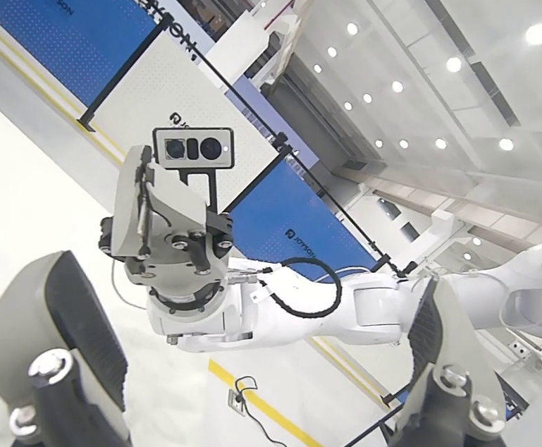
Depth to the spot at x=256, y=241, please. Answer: Close to 3218 mm.
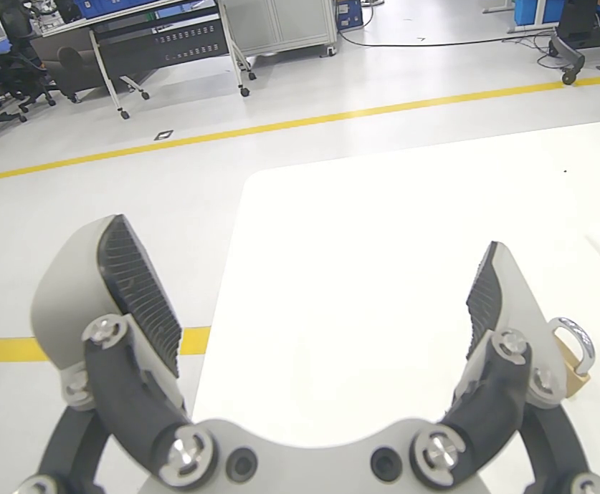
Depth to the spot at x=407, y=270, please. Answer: Close to 337 mm.
